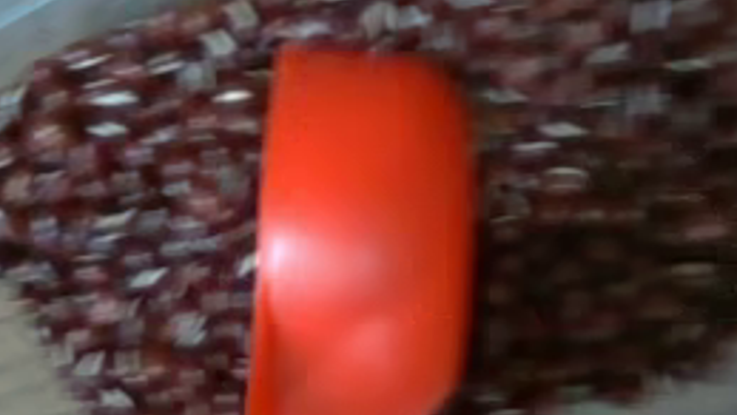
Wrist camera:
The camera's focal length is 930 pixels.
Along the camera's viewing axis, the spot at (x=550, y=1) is 15.3 centimeters out.
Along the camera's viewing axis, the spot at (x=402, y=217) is 13.4 centimeters out.
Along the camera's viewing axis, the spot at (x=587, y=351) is 16.1 centimeters out.
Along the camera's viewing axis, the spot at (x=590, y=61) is 15.4 centimeters out.
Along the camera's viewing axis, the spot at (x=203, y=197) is 16.3 centimeters out.
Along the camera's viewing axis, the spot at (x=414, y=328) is 13.4 centimeters out.
